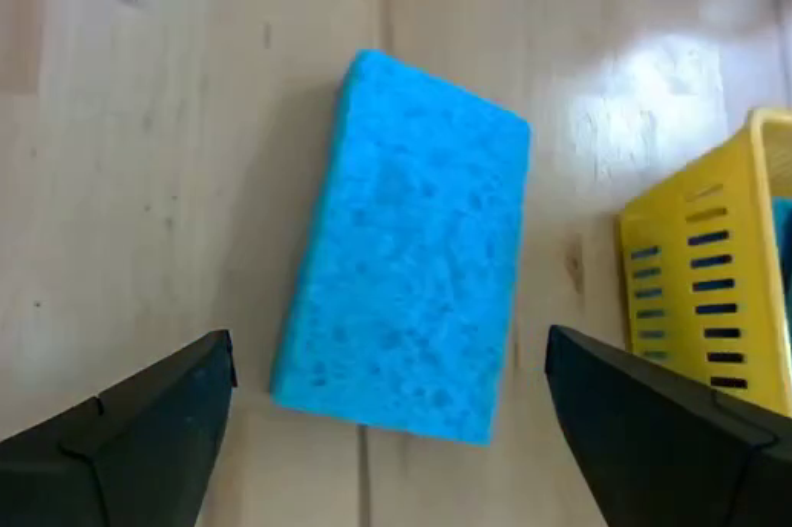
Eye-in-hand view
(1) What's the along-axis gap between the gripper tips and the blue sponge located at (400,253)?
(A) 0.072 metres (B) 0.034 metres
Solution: B
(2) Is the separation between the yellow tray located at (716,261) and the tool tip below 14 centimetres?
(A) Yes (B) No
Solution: A
